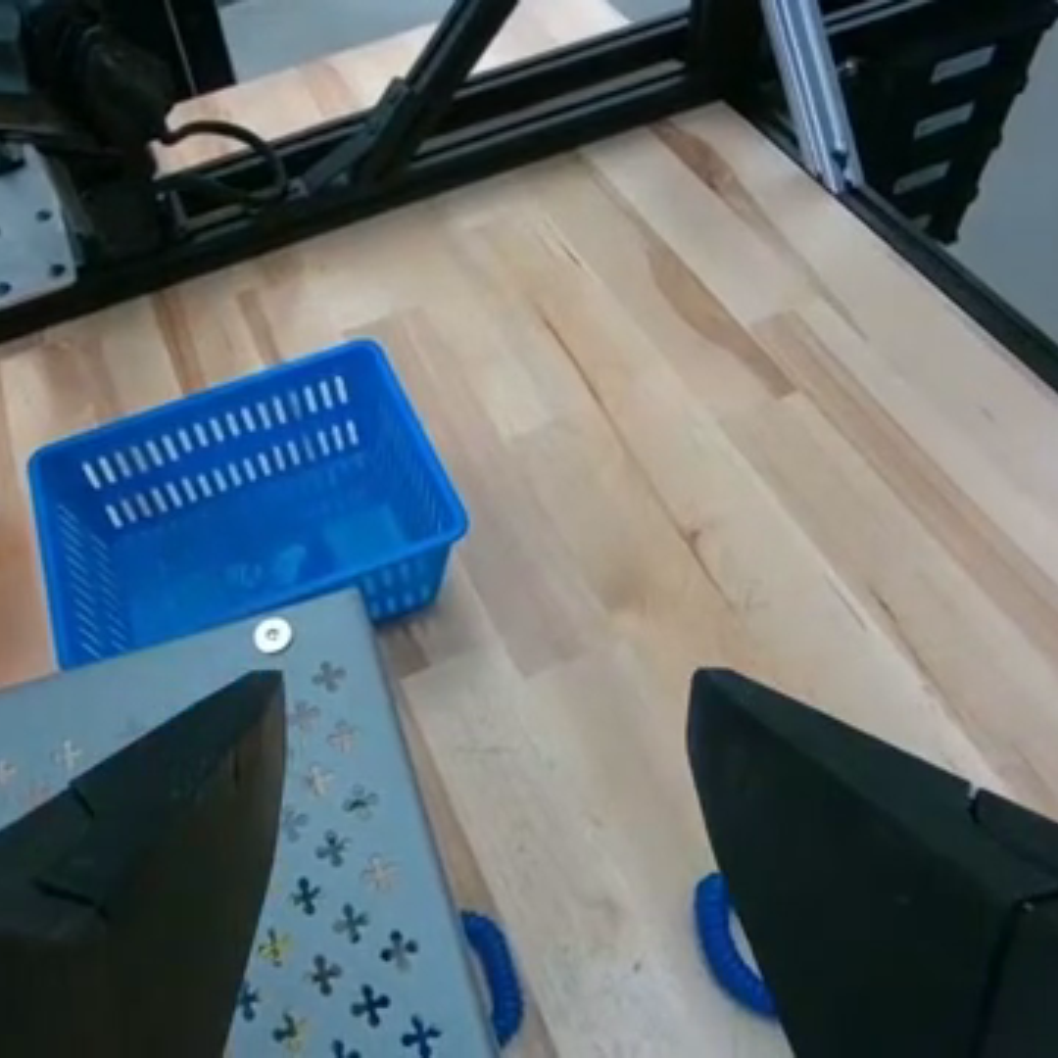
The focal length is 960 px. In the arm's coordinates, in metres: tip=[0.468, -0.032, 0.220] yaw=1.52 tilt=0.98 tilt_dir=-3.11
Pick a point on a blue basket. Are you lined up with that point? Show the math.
Blue basket: at (254, 498)
Going straight down, the gripper lands at: (534, 1035)
Error right in the picture ~ -0.108 m
Error up in the picture ~ 0.218 m
Picture right, in the arm's axes = (cos(yaw), sin(yaw)) = (cos(1.52), sin(1.52)) = (0.051, 0.999)
Picture up, in the arm's axes = (-sin(yaw), cos(yaw)) = (-0.999, 0.051)
Move = error right * picture right + error up * picture up = -0.108 * (0.051, 0.999) + 0.218 * (-0.999, 0.051) = (-0.223, -0.097) m
Goal = tip + move = (0.468, -0.032) + (-0.223, -0.097) = (0.245, -0.129) m
Distance to move = sqrt((-0.223)**2 + (-0.097)**2) = 0.243 m
Lined up (within 0.02 m)? 0.243 >= 0.02, so no
